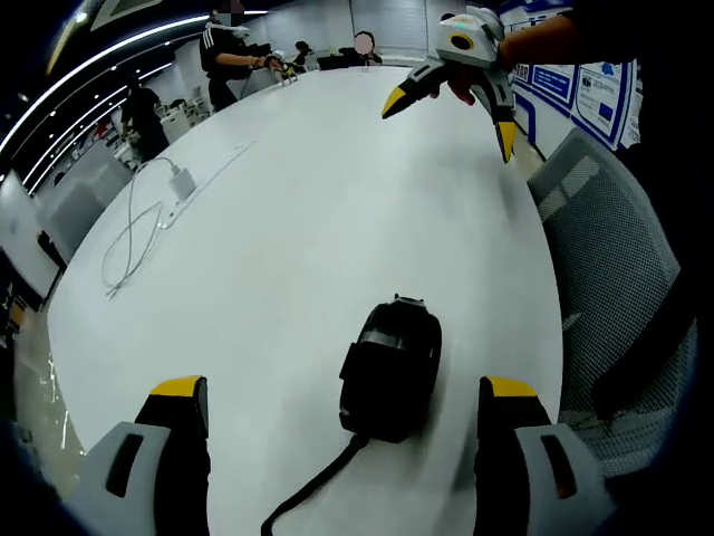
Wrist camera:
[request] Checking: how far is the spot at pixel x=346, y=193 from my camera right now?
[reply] About 304 millimetres.
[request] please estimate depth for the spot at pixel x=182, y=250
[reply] About 281 millimetres.
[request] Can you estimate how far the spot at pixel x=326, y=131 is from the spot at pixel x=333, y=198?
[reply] About 255 millimetres.
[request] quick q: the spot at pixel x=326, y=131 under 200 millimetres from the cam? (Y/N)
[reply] N.
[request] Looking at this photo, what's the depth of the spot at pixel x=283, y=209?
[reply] About 299 millimetres.
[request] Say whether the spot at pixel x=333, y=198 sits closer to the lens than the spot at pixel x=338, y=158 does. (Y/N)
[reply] Y.
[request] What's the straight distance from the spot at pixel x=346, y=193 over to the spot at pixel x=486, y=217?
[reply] About 189 millimetres.
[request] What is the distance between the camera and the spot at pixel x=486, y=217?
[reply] About 261 millimetres.
